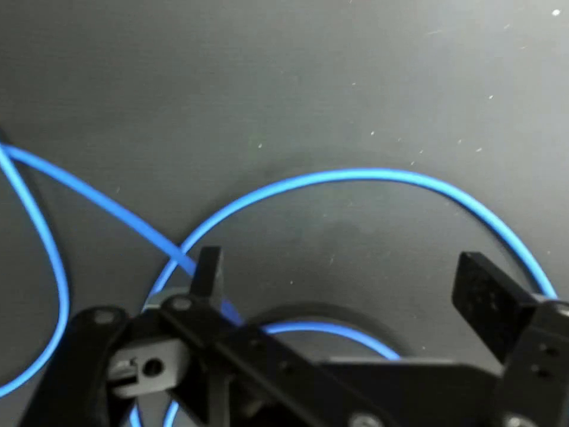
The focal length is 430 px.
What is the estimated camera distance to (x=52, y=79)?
25.1cm

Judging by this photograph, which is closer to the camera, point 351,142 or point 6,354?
point 351,142

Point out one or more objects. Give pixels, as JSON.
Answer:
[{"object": "cable", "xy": [364, 174]}]

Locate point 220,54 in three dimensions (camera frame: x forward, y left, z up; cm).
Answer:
(24.7, 3.6, 9.1)

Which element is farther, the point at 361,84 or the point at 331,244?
the point at 331,244

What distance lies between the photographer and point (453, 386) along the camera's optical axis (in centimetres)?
9.1

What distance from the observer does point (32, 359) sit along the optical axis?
29.4 centimetres

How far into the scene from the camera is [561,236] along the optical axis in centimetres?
26.6

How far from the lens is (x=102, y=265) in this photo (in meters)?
0.278

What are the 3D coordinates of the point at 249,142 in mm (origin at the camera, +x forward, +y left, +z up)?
(257, 21, 42)

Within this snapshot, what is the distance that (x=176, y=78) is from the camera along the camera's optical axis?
0.821 ft

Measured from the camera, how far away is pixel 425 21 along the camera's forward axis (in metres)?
0.242

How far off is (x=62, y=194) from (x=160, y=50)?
109 mm

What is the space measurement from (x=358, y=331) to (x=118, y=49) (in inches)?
8.85

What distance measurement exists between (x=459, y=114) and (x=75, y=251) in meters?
0.249

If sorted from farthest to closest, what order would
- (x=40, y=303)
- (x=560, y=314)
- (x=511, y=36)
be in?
(x=40, y=303) → (x=511, y=36) → (x=560, y=314)

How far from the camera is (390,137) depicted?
0.255 meters

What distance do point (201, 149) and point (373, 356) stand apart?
6.72 inches
